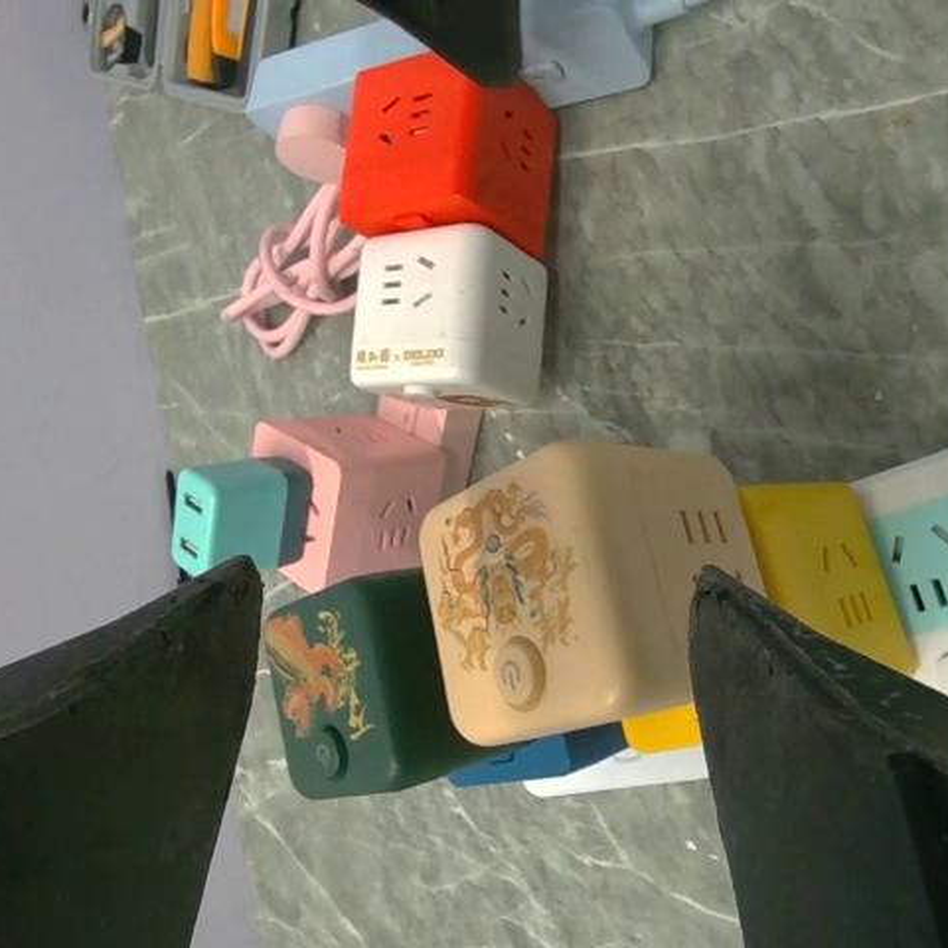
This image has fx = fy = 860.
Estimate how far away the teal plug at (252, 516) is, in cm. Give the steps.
True size ≈ 4.9 cm
Edges: (174, 516), (307, 516)
Size in the image = 307 − 174 = 133 px
Depth = focal length × true size / size in the image = 860 × 4.9 / 133 = 31.7 cm
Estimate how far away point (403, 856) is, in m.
0.461
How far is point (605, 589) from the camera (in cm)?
16.5
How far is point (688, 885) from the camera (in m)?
0.333
